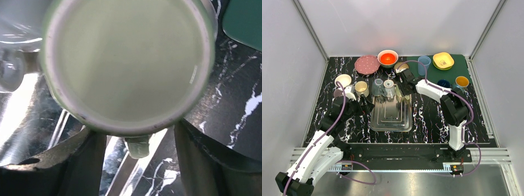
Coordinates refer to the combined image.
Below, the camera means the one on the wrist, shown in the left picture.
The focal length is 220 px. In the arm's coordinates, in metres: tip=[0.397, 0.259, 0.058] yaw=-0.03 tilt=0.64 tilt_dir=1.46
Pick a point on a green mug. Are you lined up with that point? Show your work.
Green mug: at (129, 52)
Where the gripper would land if lowered vertically: (140, 121)
Offset right in the picture ≈ -0.006 m
Offset up in the picture ≈ 0.049 m
Picture right, in the arm's axes = (cos(yaw), sin(yaw)) = (cos(-0.03), sin(-0.03)) = (1.000, -0.030)
Picture up, in the arm's axes = (-sin(yaw), cos(yaw)) = (0.030, 1.000)
Move = offset right · picture right + offset up · picture up = -0.006 · (1.000, -0.030) + 0.049 · (0.030, 1.000) = (-0.005, 0.049) m
New position = tip + move = (0.397, 0.259) + (-0.005, 0.049) = (0.392, 0.308) m
Length of the move = √((-0.005)² + 0.049²) = 0.049 m
Lined up (within 0.02 m)? 0.049 ≥ 0.02, so no
